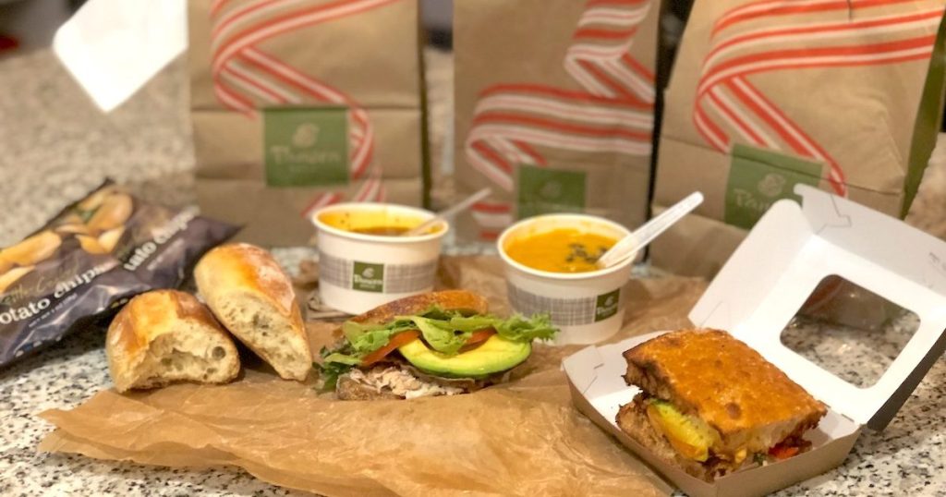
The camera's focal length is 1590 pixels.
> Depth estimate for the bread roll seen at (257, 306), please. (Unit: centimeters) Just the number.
111.0
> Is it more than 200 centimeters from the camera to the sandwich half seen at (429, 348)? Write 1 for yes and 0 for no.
0
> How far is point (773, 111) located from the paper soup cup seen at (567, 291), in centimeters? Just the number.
20.7
